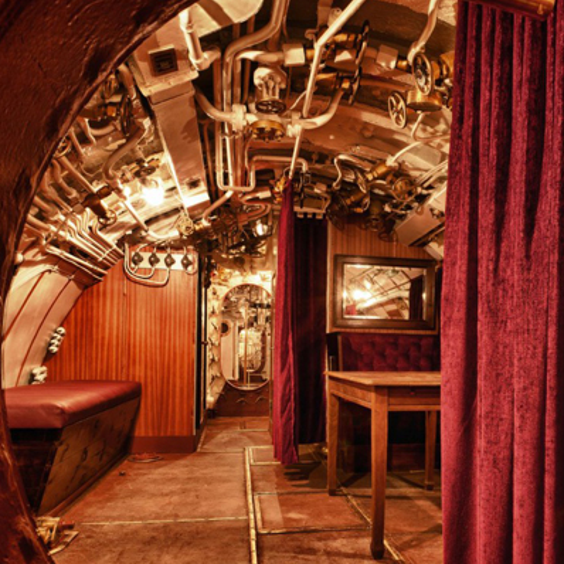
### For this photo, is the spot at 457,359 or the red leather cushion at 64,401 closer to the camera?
The spot at 457,359.

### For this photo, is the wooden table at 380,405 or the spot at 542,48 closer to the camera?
The spot at 542,48.

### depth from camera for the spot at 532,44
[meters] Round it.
Around 1.37 m.

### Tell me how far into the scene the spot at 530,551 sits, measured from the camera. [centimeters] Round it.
Around 126 cm.

